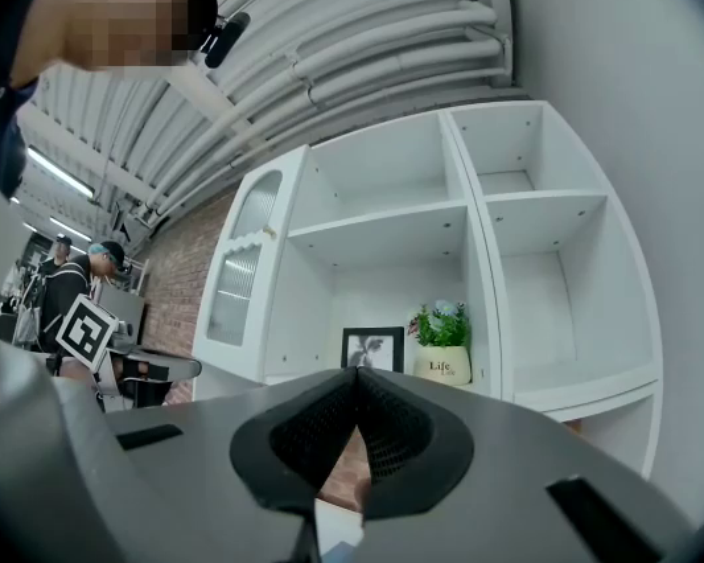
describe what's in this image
A gripper is in front of a white shelf cabinet with an open glass-paneled door, holding a framed picture and a potted plant, with people and a brick wall off to the left.
Compute the depth of the spot at pixel (395, 328) in camera coordinates. No need to be exact.
36 cm
What depth does the camera see the spot at pixel (494, 411) at? No need to be exact.
5 cm
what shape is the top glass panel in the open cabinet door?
It's arched, with a rounded top.
